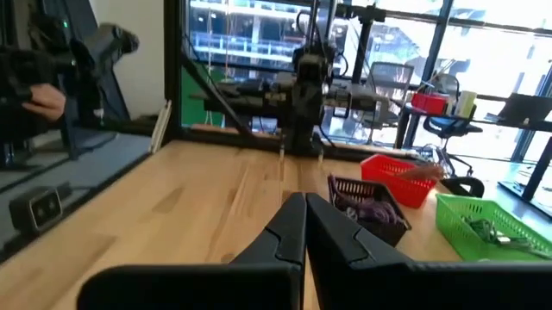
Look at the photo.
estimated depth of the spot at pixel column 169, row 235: 0.40 m
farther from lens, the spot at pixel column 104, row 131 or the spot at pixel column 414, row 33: the spot at pixel column 414, row 33
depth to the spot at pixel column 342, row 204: 0.49 m
